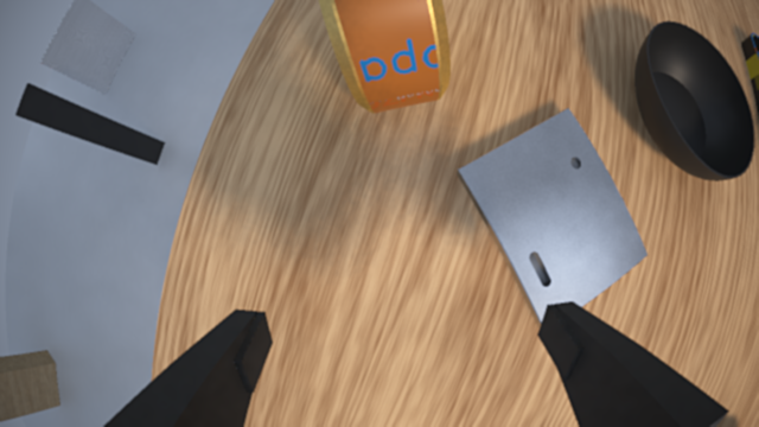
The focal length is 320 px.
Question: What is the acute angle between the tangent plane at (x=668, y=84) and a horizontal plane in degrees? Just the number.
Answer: 0

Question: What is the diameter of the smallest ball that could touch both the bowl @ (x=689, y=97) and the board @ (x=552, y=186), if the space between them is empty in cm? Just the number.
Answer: 3.3

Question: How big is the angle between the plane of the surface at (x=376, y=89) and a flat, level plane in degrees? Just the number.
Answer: 82

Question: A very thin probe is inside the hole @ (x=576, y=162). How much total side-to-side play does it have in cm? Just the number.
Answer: 0.6

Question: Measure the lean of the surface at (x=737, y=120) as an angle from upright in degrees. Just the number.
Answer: 13

